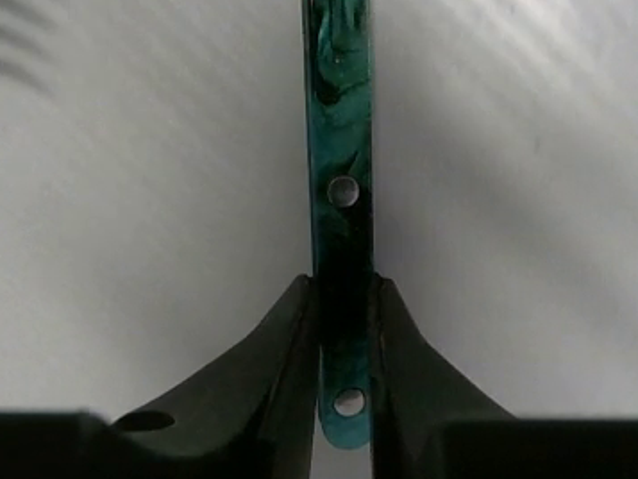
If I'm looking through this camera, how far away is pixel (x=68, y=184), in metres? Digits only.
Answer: 0.157
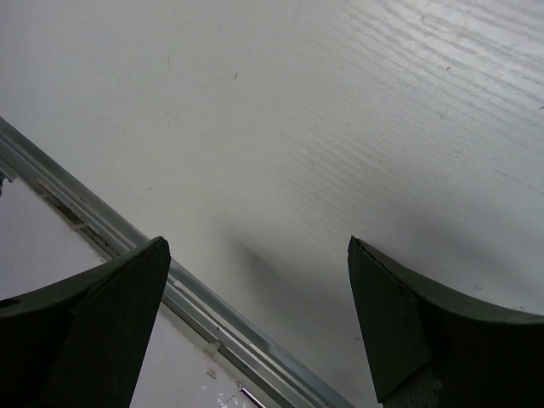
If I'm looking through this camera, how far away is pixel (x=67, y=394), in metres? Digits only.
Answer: 0.078
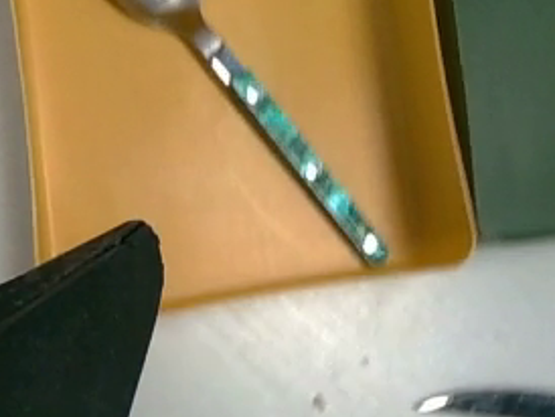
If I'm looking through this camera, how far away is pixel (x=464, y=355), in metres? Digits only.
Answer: 0.406
